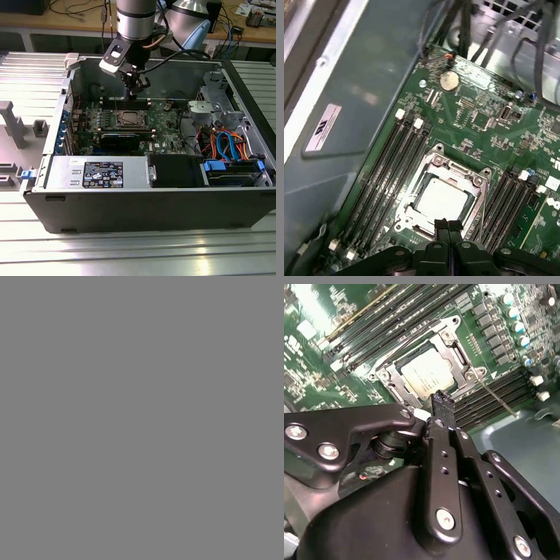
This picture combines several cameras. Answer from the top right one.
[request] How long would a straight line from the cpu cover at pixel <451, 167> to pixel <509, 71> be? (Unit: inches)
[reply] 4.9 inches
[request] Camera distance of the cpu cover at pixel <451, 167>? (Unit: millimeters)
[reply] 230 millimeters
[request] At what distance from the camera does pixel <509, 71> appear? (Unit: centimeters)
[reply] 24.8 centimeters
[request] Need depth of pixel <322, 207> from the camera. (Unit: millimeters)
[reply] 208 millimeters
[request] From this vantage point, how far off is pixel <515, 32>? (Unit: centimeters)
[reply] 24.7 centimeters
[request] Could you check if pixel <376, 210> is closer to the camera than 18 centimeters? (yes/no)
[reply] no
